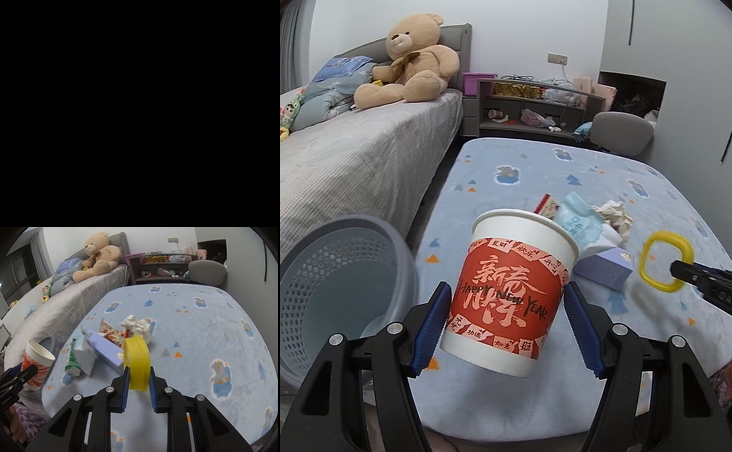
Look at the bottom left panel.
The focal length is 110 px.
<question>Give me the difference in range between the point at <149, 267> and the table near <200, 334>, the first being farther.
[a] 0.992 m
[b] 0.488 m</question>
<answer>[a] 0.992 m</answer>
<question>Checking: how far is the lilac box near <106, 351> from my camera right now?
[a] 0.098 m
[b] 0.048 m
[c] 0.396 m
[d] 0.197 m</question>
<answer>[d] 0.197 m</answer>
<question>Along the viewing direction, how far away is the torn pouch near <82, 358>?
[a] 0.186 m
[b] 0.109 m
[c] 0.318 m</question>
<answer>[a] 0.186 m</answer>
<question>Check if the point at <153, 416> is closer to camera than the yellow lid near <137, 363>.
[a] Yes
[b] No</question>
<answer>[b] No</answer>
